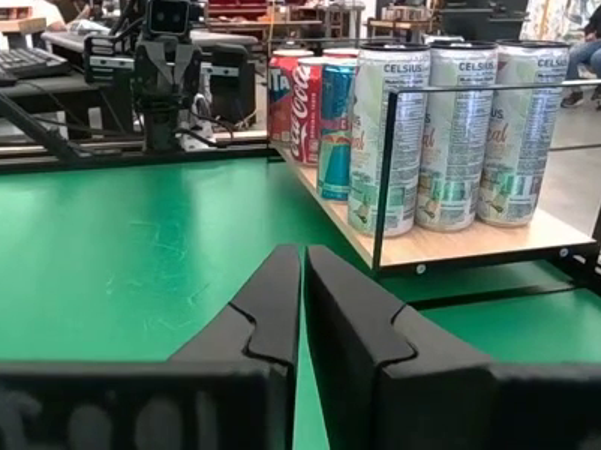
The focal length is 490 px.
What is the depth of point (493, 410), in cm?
3.6
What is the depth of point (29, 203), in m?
0.594
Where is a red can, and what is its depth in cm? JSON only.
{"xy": [285, 59], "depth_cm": 62.3}
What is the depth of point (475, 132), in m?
0.377
